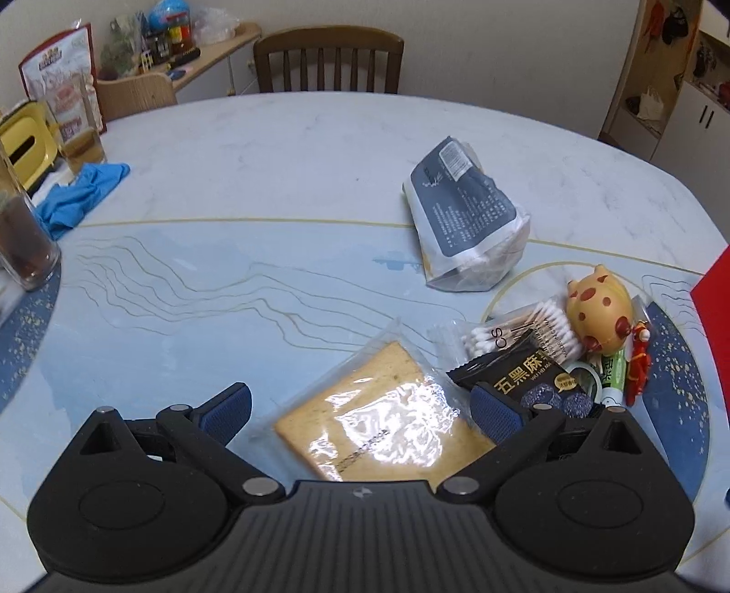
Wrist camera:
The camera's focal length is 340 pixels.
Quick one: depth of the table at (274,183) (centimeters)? Roughly 31 centimeters.
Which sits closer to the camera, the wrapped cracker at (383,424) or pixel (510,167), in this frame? Closer: the wrapped cracker at (383,424)
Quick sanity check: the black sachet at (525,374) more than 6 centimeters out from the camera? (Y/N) Y
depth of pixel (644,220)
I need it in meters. It's about 0.31 meters away.
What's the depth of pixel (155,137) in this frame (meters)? The camera is 0.39 meters from pixel (155,137).
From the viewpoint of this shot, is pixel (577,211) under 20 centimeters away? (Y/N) N
